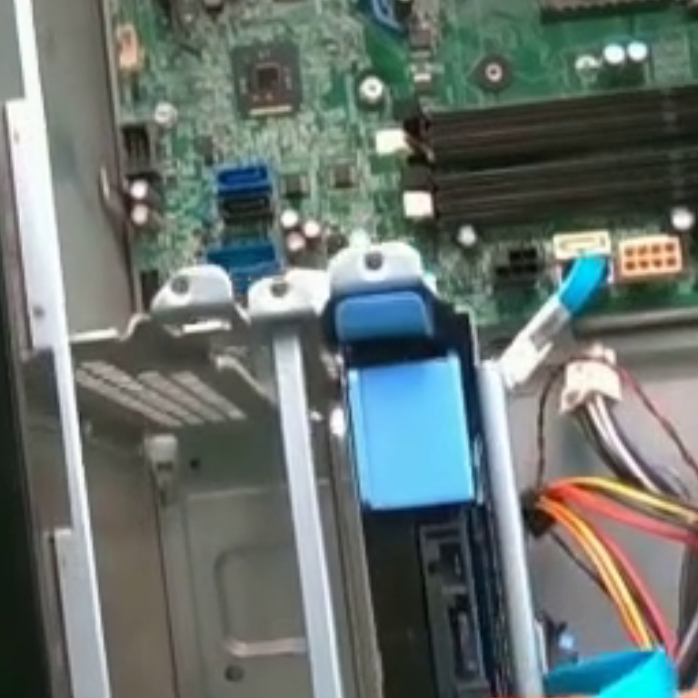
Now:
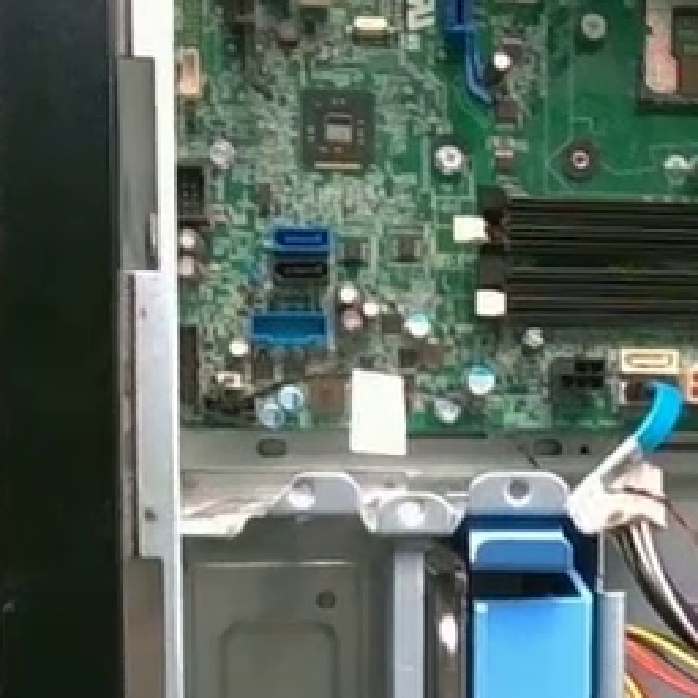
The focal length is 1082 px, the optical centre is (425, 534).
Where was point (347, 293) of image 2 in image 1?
[288, 218]
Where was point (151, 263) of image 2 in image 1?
[19, 94]
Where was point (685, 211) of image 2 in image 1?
[598, 102]
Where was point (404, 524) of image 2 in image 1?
[273, 307]
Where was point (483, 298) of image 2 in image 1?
[410, 199]
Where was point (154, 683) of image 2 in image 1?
[55, 461]
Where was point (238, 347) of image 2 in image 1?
hidden
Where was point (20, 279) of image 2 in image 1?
out of view
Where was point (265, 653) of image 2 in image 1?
[259, 574]
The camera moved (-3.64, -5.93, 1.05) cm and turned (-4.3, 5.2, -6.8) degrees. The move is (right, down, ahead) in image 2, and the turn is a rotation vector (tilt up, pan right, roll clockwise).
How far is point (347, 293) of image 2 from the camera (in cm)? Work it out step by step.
Match in image 1: (288, 218)
Lens distortion: small
With the camera's turn undone = (288, 218) rotated by (4.3, -5.2, 6.8) degrees = (227, 102)
Disparity in y = 102 - 293 = -191 px
Pixels from centre = 102 - 534 = -432 px
Depth = (focal length * move down - pixels from centre * move ahead) / disparity = (1082 * (-5.93) - (-432) * 1.05) / (-191) = (-6416.26 - (-453.6)) / (-191) = -5962.66 / (-191) = 31.2 cm
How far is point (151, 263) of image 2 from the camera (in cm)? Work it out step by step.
Match in image 1: (19, 94)
Lens distortion: small
With the camera's turn undone = (19, 94) rotated by (4.3, -5.2, 6.8) degrees = (-49, -78)
Disparity in y = -78 - 263 = -341 px
Pixels from centre = -78 - 534 = -612 px
Depth = (focal length * move down - pixels from centre * move ahead) / disparity = (1082 * (-5.93) - (-612) * 1.05) / (-341) = (-6416.26 - (-642.6)) / (-341) = -5773.66 / (-341) = 16.9 cm
